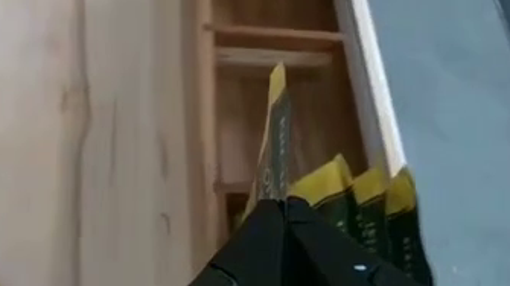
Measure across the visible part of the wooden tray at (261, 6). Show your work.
True span ≈ 7.8 cm
Edge pixels: (186, 68), (347, 59)
Span in the image = √((347 − 186)² + (68 − 59)²) = 161 px
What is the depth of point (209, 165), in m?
0.196
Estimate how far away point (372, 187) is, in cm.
17.2
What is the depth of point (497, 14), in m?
1.616
